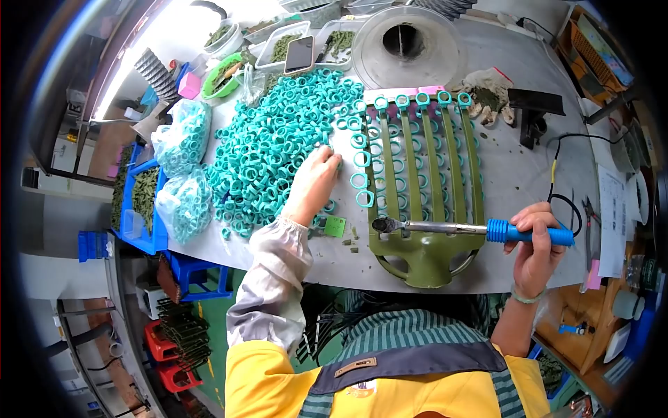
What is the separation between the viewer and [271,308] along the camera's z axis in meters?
0.317

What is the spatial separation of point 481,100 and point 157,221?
1059 mm

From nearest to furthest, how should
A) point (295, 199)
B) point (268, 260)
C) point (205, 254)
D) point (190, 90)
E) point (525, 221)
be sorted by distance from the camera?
point (525, 221) → point (268, 260) → point (295, 199) → point (205, 254) → point (190, 90)

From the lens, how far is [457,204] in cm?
31.5

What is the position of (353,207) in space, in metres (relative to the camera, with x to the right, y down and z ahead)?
(0.019, -0.024, 0.426)

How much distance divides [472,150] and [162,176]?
92.3 centimetres

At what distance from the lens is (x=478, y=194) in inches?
12.01

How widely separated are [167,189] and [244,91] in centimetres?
36.2

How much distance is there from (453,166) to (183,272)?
1.394m

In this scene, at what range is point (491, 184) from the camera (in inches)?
13.98

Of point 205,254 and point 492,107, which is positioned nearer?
point 492,107

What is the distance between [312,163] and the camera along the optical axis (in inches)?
14.12

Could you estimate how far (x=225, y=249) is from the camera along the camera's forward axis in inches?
20.38

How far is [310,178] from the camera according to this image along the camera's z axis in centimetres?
35.0

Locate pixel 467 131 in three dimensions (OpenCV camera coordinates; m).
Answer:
(0.216, -0.154, 0.308)

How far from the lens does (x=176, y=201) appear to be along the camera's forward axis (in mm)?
475

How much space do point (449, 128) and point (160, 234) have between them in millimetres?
931

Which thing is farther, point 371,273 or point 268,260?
point 371,273

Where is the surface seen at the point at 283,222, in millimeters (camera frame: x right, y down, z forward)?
(-97, 5, 337)

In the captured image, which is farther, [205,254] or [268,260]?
[205,254]

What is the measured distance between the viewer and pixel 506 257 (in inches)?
13.50

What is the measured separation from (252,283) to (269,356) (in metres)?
0.125

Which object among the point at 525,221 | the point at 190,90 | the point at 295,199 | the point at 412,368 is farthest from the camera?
the point at 190,90
